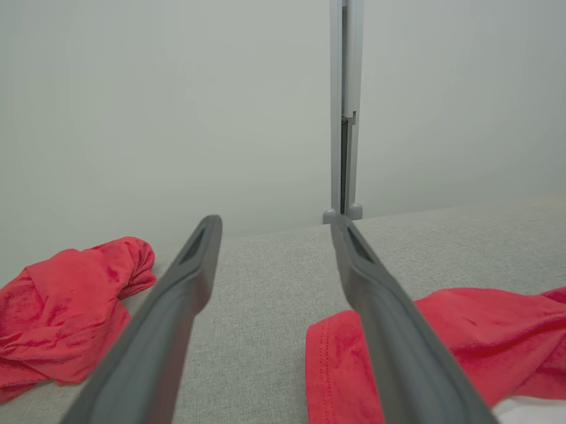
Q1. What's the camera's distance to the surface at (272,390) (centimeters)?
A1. 23.3 cm

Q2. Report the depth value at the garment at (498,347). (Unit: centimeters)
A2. 19.3 cm

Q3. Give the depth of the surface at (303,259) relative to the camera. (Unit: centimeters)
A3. 39.2 cm

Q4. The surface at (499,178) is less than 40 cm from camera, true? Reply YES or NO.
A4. NO

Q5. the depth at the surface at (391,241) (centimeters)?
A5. 41.7 cm

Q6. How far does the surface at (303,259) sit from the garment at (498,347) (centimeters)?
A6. 23.3 cm

